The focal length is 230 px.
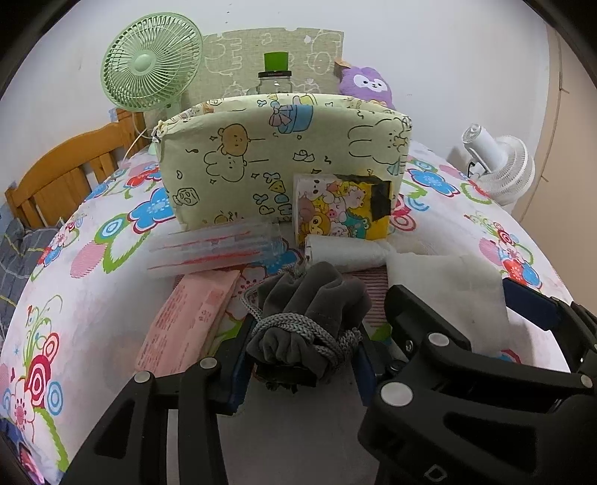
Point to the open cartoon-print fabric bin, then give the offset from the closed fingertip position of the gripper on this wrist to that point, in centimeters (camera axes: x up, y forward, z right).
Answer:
(284,157), offset (10.8, 2.1, -1.2)

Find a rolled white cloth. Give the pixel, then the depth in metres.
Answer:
(343, 250), 0.152 metres

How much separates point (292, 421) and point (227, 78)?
2.234 feet

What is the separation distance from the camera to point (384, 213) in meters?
0.17

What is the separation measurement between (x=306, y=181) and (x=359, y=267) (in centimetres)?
6.7

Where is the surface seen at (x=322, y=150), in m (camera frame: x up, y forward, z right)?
(0.079, 0.152, 0.016)

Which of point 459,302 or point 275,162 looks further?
point 275,162

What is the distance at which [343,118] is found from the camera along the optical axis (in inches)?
5.25

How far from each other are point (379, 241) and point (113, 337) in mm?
207

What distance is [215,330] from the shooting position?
0.402 feet

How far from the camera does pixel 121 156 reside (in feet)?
1.64

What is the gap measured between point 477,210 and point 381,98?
1.225 ft

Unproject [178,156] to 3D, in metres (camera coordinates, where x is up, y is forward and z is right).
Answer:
(0.073, 0.133, -0.086)

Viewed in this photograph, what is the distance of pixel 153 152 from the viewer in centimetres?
39.3

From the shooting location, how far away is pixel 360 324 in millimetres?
99

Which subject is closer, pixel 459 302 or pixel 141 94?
pixel 459 302

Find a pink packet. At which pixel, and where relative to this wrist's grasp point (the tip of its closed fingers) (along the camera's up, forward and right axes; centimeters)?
(187, 321), offset (0.0, -1.2, -6.6)

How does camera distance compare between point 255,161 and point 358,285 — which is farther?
point 255,161

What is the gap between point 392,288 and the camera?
100 millimetres

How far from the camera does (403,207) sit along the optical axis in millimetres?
223

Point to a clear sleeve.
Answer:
(216, 250)
